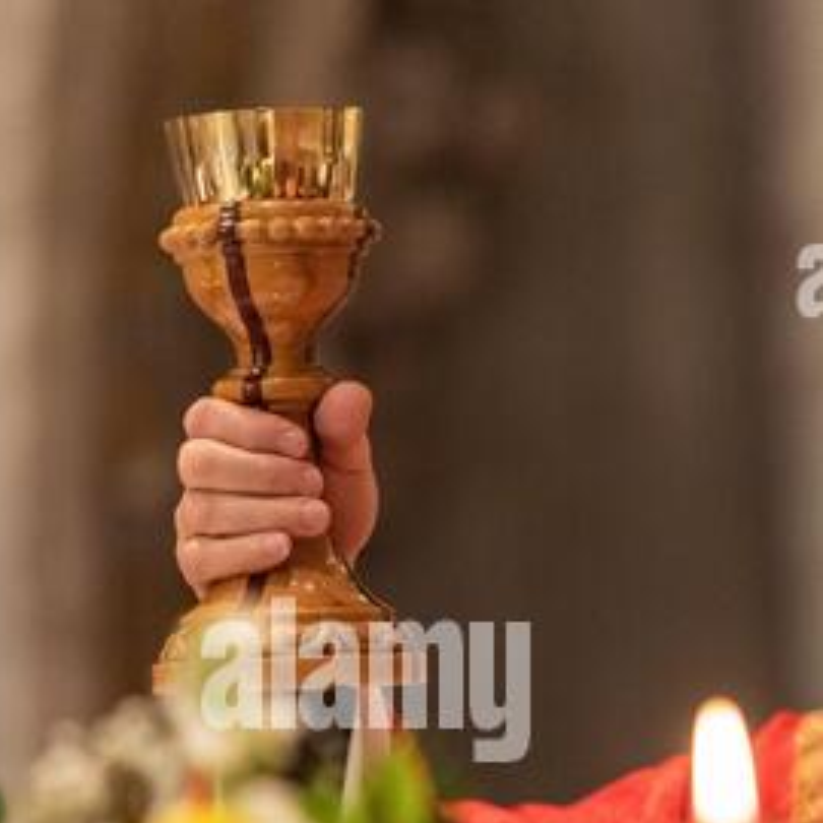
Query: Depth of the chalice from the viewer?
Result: 2.02m from the camera.
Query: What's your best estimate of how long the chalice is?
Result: Best guess, 0.22m.
